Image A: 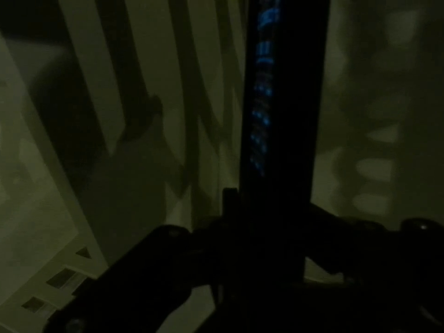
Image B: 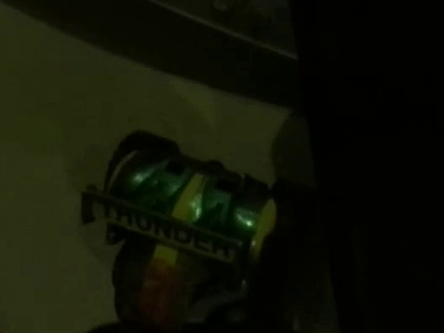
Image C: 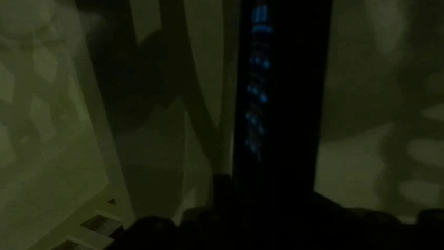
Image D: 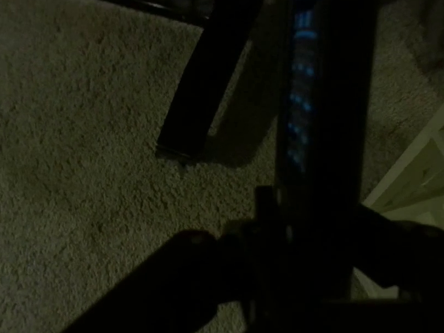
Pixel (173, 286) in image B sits 19.5 centimetres from the camera.
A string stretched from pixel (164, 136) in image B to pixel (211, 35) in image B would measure 4.5 centimetres.
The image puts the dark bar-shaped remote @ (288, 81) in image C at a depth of 11.6 centimetres.
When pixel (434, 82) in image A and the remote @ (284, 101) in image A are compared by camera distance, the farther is pixel (434, 82) in image A.
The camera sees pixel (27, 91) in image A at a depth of 13.4 centimetres.
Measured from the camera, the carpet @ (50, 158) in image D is 78.8 centimetres away.
